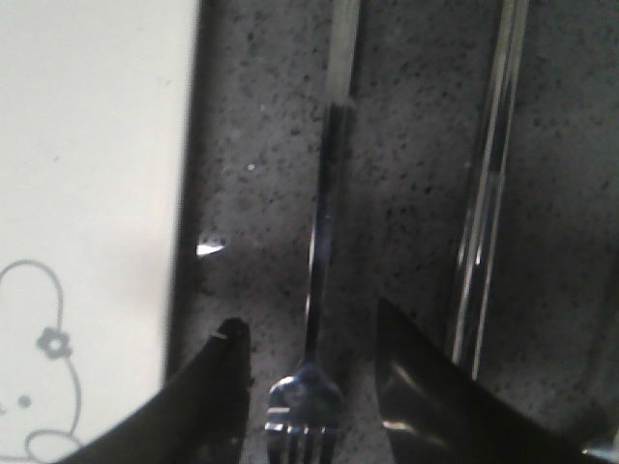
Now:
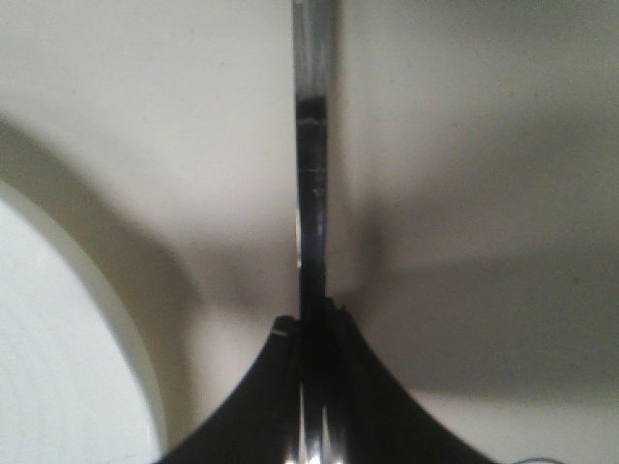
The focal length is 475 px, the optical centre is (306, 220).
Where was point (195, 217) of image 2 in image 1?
out of view
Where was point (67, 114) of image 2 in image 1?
out of view
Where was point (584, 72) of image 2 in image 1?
out of view
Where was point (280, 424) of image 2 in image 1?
on the gripper
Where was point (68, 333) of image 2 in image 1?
out of view
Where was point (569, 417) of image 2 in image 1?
out of view
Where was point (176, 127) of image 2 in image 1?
out of view
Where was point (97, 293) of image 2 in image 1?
out of view
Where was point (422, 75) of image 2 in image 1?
out of view
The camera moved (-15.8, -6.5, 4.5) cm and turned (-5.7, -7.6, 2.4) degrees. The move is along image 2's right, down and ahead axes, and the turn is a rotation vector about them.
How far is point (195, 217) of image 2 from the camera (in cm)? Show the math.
Same point in image 1: out of view, so can't triangulate
Depth by eye ~ 12.6 cm
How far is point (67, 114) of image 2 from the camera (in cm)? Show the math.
Same point in image 1: out of view, so can't triangulate
Depth by eye ~ 12.3 cm
